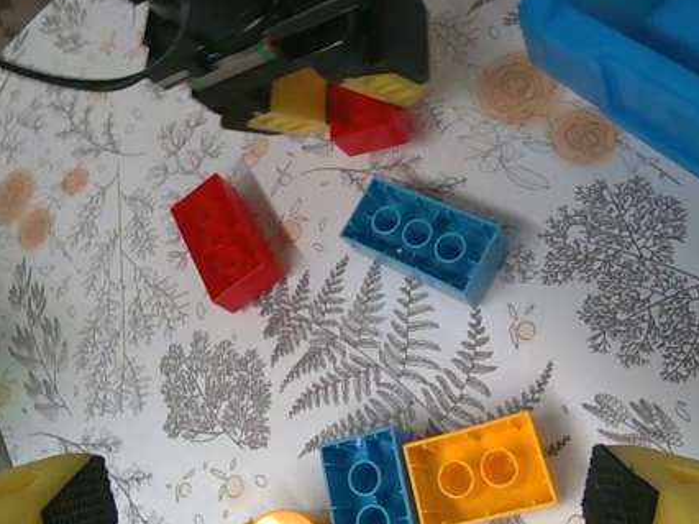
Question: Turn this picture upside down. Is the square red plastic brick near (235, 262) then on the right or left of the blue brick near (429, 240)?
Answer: right

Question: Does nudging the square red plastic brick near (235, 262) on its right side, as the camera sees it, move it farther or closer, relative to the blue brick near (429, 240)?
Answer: farther

